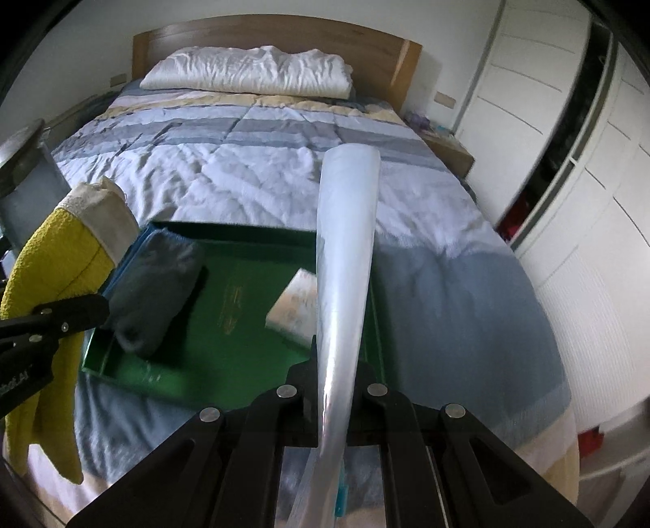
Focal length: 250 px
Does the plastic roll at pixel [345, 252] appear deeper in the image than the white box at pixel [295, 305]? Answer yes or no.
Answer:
no
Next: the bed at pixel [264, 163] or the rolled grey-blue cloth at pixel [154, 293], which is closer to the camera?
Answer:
Going with the rolled grey-blue cloth.
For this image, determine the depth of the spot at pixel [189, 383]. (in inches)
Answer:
7.9 inches from the camera.
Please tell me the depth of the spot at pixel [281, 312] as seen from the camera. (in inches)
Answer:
The camera is 9.7 inches from the spot at pixel [281, 312].
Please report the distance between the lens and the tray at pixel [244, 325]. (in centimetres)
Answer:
25.6 centimetres, roughly.
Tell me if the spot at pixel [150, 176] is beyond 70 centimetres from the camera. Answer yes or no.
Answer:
no
